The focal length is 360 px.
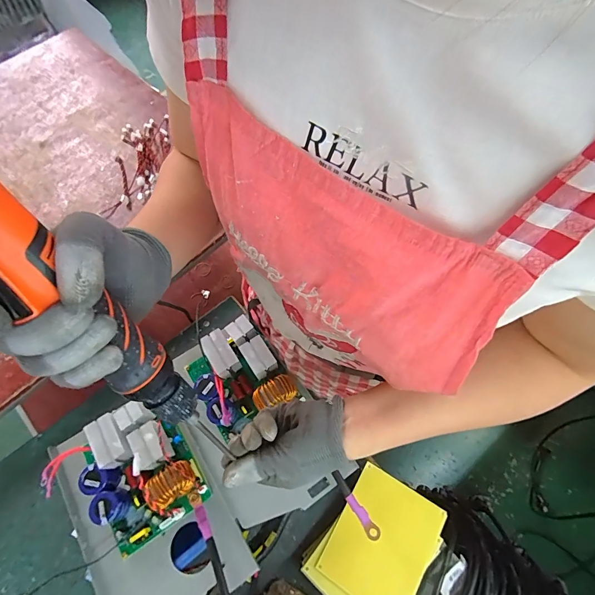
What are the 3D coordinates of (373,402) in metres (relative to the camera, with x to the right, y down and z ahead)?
(0.071, 0.098, 0.331)

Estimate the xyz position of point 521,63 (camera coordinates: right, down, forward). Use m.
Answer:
(0.088, -0.092, 0.139)

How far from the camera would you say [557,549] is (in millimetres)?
1061

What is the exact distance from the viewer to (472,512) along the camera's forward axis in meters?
0.73

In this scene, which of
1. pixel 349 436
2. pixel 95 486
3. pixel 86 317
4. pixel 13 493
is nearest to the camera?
pixel 86 317

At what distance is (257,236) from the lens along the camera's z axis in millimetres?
248

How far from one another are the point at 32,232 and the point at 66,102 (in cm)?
88.0

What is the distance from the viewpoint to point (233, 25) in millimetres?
202

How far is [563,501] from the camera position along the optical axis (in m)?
1.13

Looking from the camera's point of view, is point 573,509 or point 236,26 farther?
point 573,509

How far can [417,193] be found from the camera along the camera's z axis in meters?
0.19

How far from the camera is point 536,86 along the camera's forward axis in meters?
0.14

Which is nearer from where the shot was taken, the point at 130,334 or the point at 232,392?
the point at 130,334

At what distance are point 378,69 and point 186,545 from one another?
53.8 cm

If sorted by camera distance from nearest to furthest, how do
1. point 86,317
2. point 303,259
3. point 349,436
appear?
point 86,317 → point 303,259 → point 349,436

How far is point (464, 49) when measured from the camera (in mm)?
148

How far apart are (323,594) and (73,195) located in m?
0.81

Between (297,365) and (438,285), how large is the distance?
28.3 centimetres

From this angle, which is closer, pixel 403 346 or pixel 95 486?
pixel 403 346

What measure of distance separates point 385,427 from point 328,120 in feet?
0.84

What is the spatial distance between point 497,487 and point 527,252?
1322mm

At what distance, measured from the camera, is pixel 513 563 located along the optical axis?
21.19 inches

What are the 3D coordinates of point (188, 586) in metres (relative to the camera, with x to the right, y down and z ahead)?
(-0.132, 0.350, 0.430)
